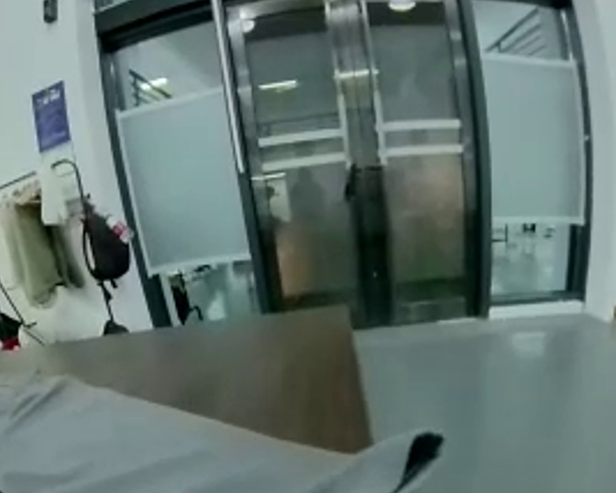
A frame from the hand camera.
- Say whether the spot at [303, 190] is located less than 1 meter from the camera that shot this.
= no
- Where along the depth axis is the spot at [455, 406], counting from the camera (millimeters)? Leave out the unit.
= 1413
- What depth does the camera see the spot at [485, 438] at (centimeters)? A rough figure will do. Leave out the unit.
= 116
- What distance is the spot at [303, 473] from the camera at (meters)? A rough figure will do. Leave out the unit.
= 0.19
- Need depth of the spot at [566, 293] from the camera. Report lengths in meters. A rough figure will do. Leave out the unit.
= 2.48
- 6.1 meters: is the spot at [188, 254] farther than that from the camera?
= no
